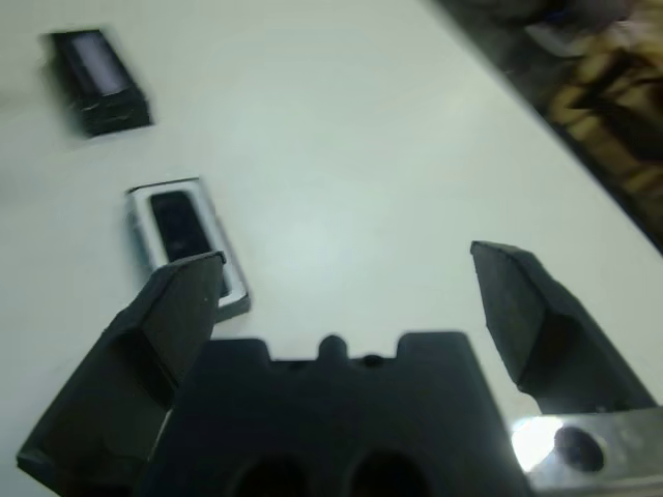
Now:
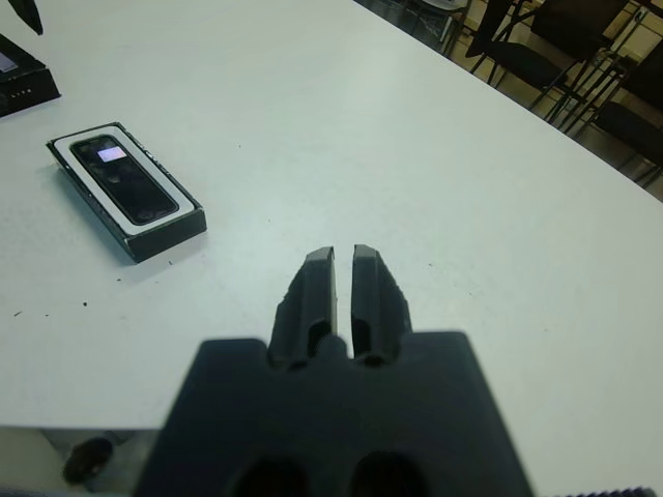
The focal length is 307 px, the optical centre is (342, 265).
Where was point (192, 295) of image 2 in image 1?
hidden
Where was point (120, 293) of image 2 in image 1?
hidden
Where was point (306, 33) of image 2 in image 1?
[406, 85]
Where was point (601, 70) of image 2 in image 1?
out of view
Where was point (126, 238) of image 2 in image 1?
hidden
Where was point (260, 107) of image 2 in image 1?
[341, 168]
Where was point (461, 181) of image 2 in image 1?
hidden
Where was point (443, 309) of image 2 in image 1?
hidden
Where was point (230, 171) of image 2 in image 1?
[293, 240]
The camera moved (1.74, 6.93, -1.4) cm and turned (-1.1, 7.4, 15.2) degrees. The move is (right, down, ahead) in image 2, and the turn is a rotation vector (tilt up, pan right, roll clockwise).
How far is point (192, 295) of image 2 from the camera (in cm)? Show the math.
Match in image 1: hidden, so can't triangulate
Estimated depth ≈ 19.0 cm
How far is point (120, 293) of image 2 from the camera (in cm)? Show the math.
Match in image 1: hidden, so can't triangulate
Estimated depth ≈ 18.0 cm
